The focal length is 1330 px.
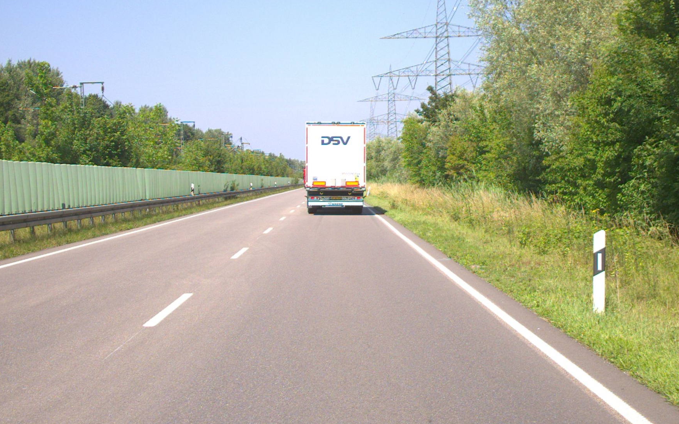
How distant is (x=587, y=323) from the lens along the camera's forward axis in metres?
13.6

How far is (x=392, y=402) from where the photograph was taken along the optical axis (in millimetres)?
9336

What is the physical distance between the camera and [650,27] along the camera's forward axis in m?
27.7

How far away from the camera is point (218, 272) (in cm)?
2154

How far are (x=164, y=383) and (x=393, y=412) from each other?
207 centimetres

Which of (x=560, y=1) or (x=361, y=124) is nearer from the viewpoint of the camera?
(x=560, y=1)

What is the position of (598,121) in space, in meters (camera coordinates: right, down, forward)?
(7.85, -2.73, 40.32)

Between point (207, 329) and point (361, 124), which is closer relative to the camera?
point (207, 329)

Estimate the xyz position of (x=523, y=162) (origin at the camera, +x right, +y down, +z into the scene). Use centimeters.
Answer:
(691, -186, 5002)

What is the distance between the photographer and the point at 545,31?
44066mm

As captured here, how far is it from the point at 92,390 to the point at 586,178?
3415 centimetres

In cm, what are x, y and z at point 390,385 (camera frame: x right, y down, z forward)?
(39, 130, 1010)

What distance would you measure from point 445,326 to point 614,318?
176 centimetres

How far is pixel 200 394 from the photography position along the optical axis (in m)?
9.57

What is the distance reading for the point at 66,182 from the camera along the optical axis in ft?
114

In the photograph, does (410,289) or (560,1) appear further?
(560,1)

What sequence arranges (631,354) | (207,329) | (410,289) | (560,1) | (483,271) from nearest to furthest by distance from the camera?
1. (631,354)
2. (207,329)
3. (410,289)
4. (483,271)
5. (560,1)

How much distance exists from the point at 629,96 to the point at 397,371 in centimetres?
2212

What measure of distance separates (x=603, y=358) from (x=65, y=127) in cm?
3817

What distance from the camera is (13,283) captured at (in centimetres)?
1930

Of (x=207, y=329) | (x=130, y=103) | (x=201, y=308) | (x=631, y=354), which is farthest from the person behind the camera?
(x=130, y=103)

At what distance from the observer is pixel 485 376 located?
10408 mm

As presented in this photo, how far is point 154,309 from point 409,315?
298 centimetres
